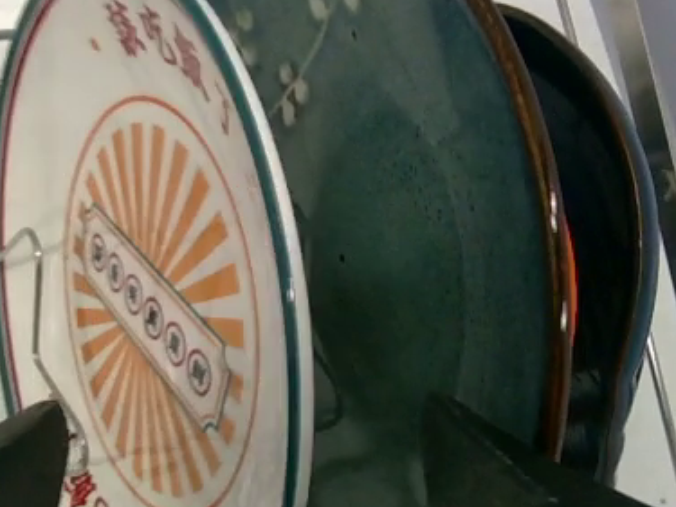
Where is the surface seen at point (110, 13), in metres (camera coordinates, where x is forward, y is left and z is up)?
(0.180, 0.057, 0.060)

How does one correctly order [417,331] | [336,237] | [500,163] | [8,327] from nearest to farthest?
[500,163] < [417,331] < [336,237] < [8,327]

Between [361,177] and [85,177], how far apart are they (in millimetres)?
85

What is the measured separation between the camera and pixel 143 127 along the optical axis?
0.590 feet

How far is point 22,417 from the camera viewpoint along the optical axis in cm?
12.3

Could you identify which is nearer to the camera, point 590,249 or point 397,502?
point 397,502

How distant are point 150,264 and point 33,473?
2.89 inches

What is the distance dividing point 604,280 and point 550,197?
9.7 centimetres

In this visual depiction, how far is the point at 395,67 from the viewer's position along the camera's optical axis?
16.2 cm

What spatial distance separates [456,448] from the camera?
0.412ft

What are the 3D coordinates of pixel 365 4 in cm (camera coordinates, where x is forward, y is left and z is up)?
(16.7, -0.6, 5.6)

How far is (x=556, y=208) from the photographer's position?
0.127 m

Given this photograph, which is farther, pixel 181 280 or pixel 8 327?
pixel 8 327

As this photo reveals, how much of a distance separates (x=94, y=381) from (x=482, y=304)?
0.422ft

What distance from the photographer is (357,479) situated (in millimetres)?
179

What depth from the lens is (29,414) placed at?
127 mm

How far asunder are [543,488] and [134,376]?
0.132 metres

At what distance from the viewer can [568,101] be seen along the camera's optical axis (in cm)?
22.3

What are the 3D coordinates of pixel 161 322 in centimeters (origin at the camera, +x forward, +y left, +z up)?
(18.2, 4.6, -1.8)

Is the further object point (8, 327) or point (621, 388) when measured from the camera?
point (8, 327)

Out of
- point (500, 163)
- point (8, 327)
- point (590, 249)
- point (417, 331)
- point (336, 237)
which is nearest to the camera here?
point (500, 163)

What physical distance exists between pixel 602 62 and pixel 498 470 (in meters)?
0.384

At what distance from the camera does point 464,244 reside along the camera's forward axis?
14.7 centimetres
